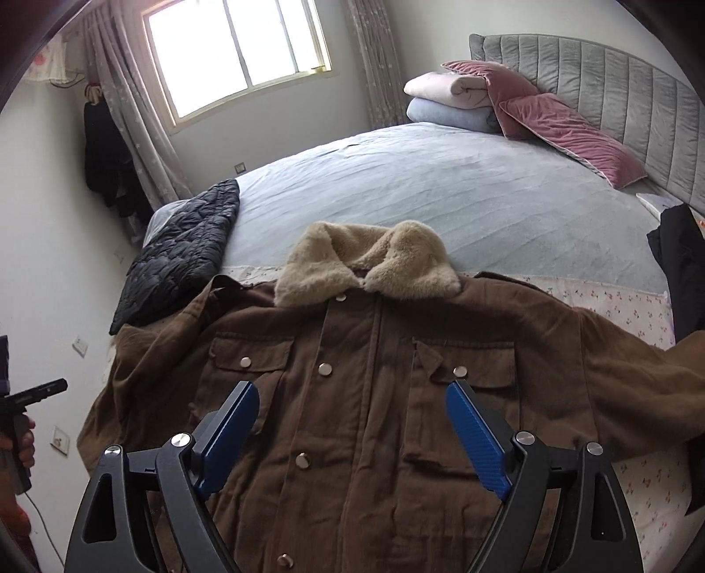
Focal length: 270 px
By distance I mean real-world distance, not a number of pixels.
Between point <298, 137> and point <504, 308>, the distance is 2260 millimeters.
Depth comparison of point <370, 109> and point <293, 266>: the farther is point <370, 109>.
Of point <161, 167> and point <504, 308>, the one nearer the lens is point <504, 308>.
